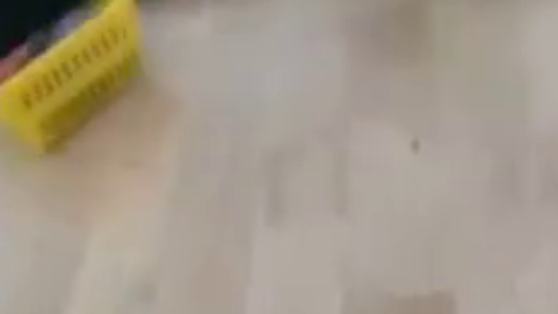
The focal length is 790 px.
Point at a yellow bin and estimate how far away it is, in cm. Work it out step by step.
Position in the image: (66, 85)
Edges: (11, 128), (139, 18)
Span in pixels = √((139 − 11)² + (128 − 18)²) = 169 px
Actual span ≈ 9.9 cm
Depth = focal length × actual span / span in pixels = 790 × 9.9 / 169 = 46.3 cm
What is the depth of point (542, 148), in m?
0.36
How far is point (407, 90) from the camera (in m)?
0.42
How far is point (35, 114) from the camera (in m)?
0.45
